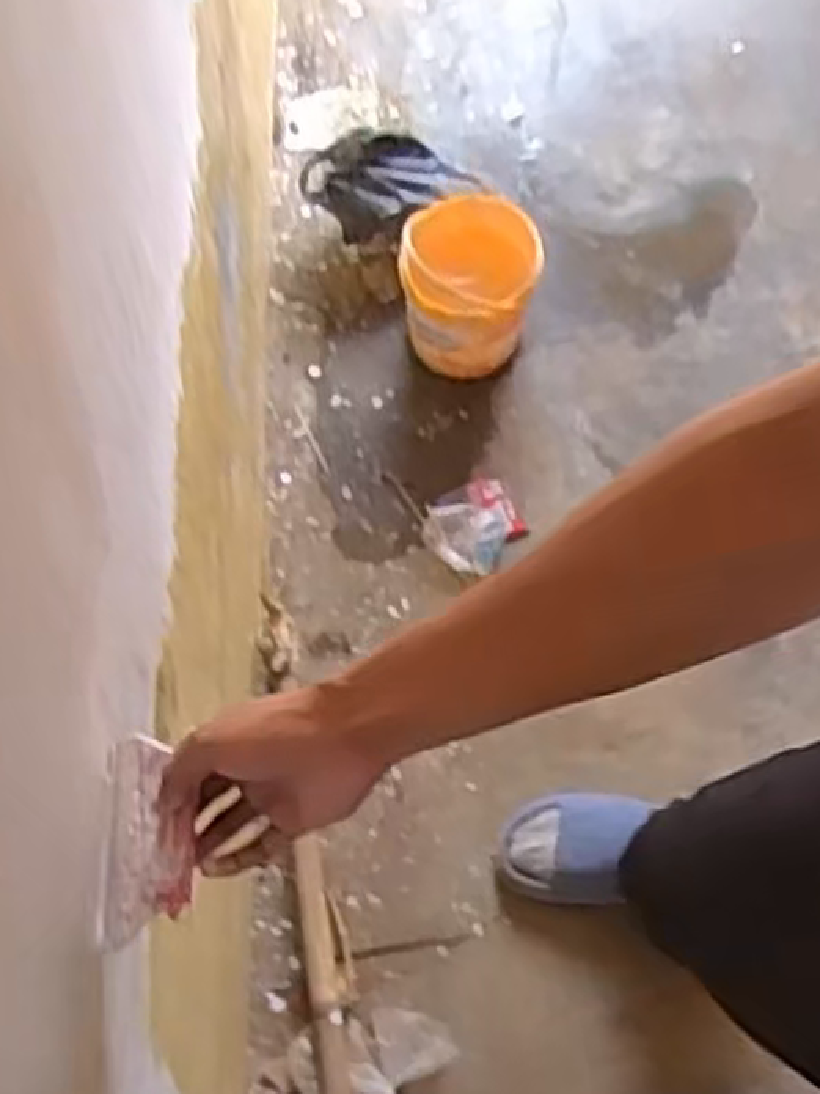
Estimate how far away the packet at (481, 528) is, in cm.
152.6
